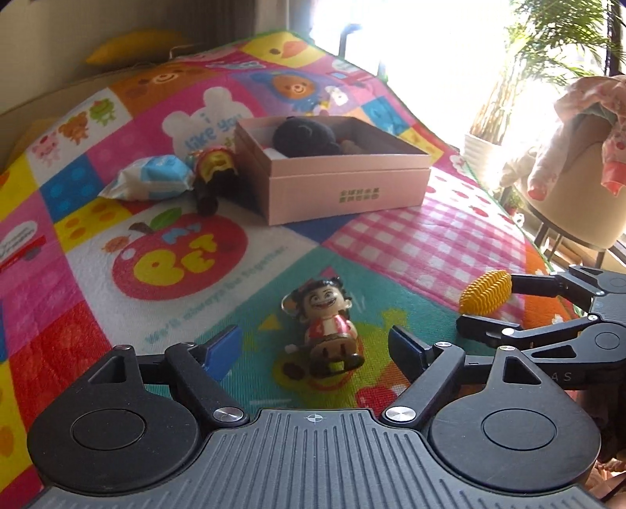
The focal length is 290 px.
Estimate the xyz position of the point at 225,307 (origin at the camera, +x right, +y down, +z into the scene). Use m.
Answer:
(-0.062, 0.035, 0.199)

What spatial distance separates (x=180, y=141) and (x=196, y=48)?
1.893ft

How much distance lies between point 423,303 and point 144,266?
23.4 cm

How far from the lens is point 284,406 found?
0.145 m

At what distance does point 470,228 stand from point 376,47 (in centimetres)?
280.4

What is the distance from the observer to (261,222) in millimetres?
289

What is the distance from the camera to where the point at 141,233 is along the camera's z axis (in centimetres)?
26.2

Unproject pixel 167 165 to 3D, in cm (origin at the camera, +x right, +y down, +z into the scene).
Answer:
(-17.3, -11.0, 30.5)

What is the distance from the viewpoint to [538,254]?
304 mm

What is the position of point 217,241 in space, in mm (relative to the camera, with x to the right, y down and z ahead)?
(-89, -16, 261)

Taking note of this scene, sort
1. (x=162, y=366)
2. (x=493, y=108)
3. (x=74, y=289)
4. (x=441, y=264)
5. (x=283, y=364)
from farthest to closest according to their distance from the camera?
(x=493, y=108)
(x=441, y=264)
(x=74, y=289)
(x=283, y=364)
(x=162, y=366)

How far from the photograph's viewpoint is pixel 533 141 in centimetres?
78.7

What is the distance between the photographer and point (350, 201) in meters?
0.301

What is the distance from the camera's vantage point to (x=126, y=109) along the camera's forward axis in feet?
1.193

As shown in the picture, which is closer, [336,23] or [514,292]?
[514,292]

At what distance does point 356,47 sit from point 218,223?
3179mm

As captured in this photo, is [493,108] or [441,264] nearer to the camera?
[441,264]

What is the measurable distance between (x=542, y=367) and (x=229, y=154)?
1.177ft

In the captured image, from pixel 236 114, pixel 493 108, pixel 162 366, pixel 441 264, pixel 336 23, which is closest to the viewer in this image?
pixel 162 366

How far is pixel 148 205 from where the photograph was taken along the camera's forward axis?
30.7cm

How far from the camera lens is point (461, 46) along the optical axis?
1.421 meters

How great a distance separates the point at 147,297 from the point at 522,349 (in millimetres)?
259

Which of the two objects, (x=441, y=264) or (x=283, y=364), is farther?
(x=441, y=264)
